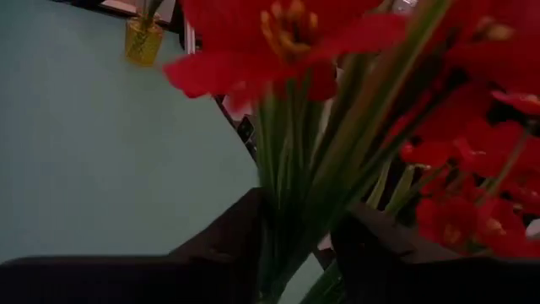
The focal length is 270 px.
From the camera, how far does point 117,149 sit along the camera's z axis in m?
0.385

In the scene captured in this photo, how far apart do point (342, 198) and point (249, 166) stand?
1.345 ft

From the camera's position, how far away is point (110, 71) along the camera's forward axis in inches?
20.15

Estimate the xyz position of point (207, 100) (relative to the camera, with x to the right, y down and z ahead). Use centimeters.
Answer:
(-13.8, -11.8, 59.2)

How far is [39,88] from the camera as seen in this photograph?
0.404 m

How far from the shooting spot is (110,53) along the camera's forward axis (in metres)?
0.555

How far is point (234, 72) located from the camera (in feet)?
0.240

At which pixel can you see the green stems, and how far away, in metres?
(291, 220), 0.087 metres

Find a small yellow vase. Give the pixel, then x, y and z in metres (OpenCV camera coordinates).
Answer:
(143, 38), at (-0.264, -0.240, 0.559)

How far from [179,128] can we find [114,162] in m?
0.136

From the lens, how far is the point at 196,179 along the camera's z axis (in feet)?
1.344

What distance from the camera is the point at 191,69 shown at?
0.075 m

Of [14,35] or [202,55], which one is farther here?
[14,35]

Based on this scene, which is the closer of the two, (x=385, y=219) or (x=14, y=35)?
(x=385, y=219)

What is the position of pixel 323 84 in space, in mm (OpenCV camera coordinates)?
(14, -19, 73)

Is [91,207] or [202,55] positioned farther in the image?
[91,207]

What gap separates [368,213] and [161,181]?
350 millimetres

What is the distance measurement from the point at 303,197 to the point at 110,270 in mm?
57

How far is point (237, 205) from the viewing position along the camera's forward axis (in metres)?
0.087
